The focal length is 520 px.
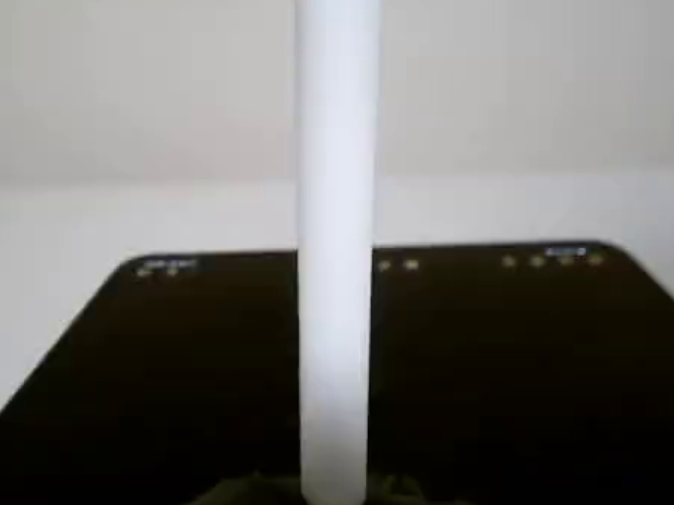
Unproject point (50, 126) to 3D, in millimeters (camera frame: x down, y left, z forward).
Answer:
(-92, 206, 351)

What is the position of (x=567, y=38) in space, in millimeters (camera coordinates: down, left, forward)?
(-130, -137, 355)

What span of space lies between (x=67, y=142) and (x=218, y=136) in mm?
112

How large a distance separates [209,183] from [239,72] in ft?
0.253

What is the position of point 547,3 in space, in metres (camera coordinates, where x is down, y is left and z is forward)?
(-0.149, -0.123, 0.348)

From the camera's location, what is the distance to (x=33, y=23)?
327mm

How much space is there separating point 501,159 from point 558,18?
0.282ft

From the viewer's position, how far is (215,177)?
1.208 feet

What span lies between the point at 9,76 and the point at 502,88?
0.333 m

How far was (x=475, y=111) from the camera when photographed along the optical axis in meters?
0.368

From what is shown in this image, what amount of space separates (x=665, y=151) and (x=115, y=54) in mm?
360

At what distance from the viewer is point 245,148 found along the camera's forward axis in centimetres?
36.4

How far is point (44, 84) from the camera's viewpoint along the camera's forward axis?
341 millimetres

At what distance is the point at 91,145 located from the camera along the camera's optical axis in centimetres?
35.6

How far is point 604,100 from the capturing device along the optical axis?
1.200 ft

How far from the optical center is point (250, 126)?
35.9 centimetres

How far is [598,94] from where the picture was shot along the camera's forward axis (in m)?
0.365

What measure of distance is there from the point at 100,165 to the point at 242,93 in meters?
0.117
